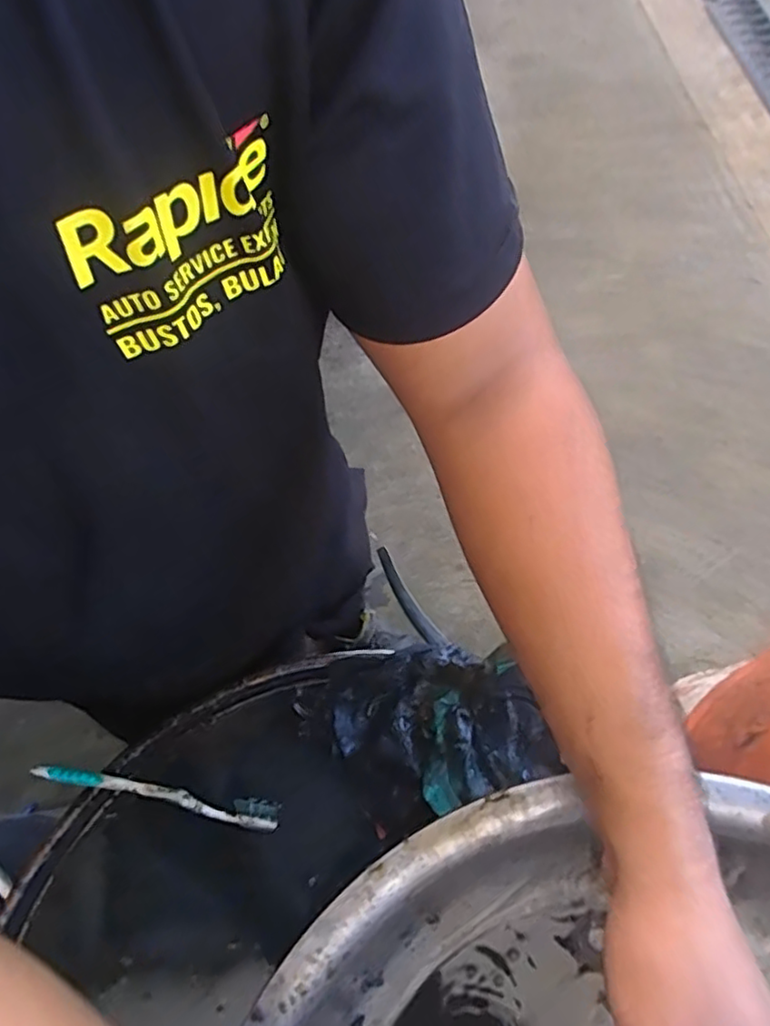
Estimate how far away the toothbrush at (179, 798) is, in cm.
46.4
